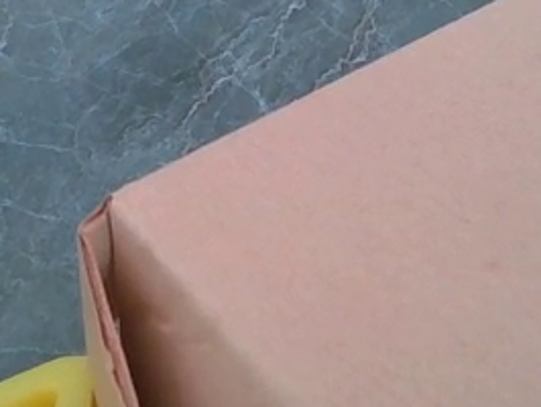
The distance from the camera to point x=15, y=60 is 16.2 centimeters.
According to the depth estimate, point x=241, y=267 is 6.2 centimeters from the camera.
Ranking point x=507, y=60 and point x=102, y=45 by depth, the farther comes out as point x=102, y=45.
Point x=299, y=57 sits 18.9 centimeters from the camera.
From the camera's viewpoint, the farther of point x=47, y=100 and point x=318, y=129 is point x=47, y=100.
